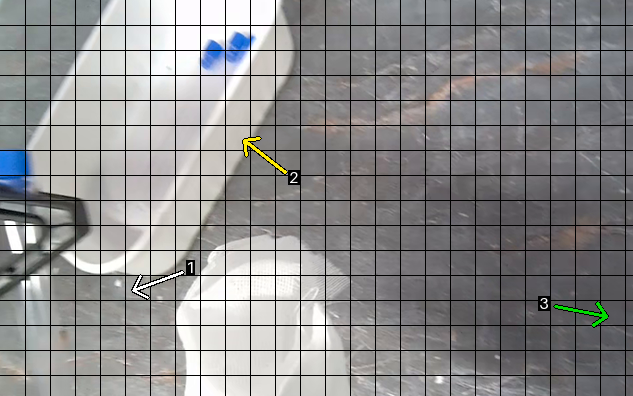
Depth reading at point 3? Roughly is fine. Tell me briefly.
Somewhere near 26 cm.
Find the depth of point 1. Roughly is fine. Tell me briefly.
I'd estimate 34 cm.
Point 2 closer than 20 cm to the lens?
no
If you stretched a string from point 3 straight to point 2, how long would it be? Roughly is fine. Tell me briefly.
Around 24 cm.
